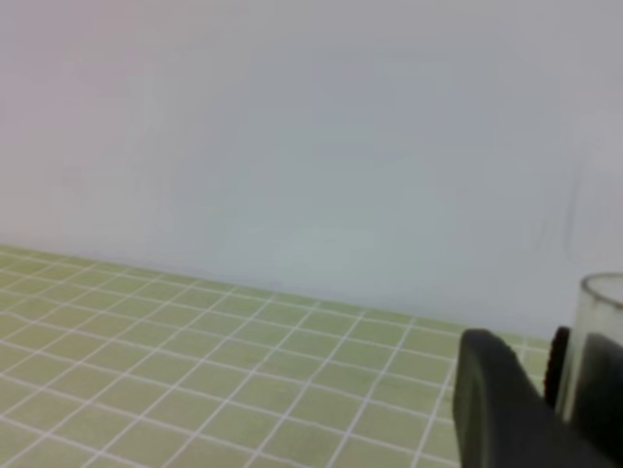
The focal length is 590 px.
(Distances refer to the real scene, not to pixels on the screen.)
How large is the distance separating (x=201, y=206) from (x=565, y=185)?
0.34 m

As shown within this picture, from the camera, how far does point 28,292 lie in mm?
616

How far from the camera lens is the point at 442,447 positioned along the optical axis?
15.18 inches

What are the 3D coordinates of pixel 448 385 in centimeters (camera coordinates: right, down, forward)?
(11.1, 10.2, 45.0)

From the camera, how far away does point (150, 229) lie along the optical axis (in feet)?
2.15

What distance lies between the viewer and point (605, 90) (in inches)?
17.11

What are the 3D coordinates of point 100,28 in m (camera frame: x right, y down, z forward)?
(-0.197, -0.218, 0.587)

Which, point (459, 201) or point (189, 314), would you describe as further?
point (189, 314)

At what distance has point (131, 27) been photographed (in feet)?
1.88

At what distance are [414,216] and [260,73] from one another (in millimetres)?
189

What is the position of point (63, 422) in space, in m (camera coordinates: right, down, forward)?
(-0.165, 0.119, 0.414)

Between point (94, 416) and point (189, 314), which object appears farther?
point (189, 314)

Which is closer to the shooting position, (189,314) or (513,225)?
(513,225)

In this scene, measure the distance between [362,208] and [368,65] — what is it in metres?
0.12

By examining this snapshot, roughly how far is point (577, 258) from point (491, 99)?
0.15m

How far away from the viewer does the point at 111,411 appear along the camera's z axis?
42.4 cm

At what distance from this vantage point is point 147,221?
65.2 centimetres

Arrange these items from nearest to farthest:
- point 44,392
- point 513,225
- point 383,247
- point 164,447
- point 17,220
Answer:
1. point 164,447
2. point 44,392
3. point 513,225
4. point 383,247
5. point 17,220

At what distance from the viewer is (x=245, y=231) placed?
60.5 cm

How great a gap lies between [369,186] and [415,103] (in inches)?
3.27

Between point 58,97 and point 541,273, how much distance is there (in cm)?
51.6

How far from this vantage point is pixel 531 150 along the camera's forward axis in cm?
47.0

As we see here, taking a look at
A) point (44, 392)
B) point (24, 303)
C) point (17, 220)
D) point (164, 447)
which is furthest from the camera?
point (17, 220)
